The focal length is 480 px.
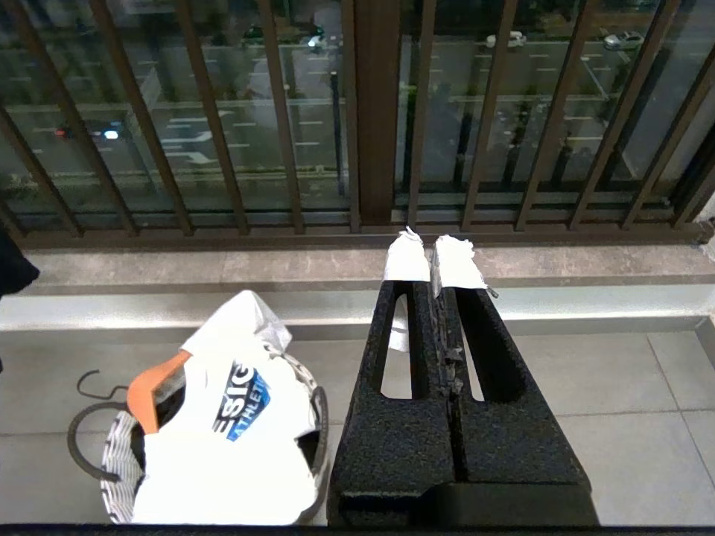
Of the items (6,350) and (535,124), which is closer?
(535,124)

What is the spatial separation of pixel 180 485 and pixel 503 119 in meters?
0.849

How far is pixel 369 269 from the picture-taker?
3.632ft

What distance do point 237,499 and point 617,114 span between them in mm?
935

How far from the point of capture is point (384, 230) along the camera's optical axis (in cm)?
111.7

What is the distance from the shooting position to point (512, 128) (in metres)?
0.930

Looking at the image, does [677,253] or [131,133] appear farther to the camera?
[677,253]

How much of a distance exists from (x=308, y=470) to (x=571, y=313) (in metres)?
0.818

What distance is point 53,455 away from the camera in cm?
114.6

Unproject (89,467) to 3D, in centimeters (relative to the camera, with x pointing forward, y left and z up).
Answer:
(80.8, 43.2, -32.2)

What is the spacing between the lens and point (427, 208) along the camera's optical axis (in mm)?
1094

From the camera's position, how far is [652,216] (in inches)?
43.08

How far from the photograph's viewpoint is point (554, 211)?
108.5 centimetres

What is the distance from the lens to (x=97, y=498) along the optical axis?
1.082m

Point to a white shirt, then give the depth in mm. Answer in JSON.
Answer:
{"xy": [235, 416], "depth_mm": 819}

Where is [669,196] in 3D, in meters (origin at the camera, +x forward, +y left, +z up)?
(1.086, -0.734, 0.170)

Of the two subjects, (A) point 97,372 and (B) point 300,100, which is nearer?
(B) point 300,100

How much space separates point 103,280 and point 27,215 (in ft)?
0.736
